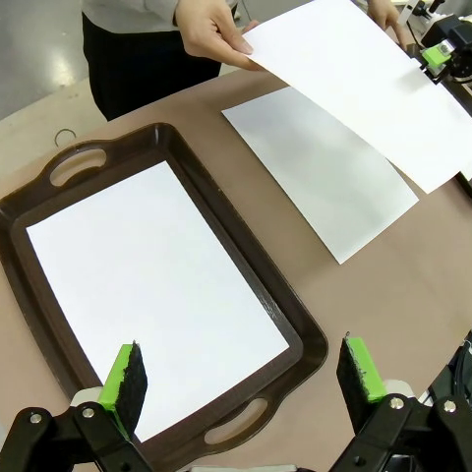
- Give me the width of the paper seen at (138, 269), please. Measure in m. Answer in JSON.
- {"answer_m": 0.211}
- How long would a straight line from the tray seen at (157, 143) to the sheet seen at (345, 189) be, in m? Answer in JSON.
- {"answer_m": 0.290}
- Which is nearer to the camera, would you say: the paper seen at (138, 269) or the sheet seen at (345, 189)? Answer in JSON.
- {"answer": "paper"}
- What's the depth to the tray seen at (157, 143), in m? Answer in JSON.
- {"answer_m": 0.485}
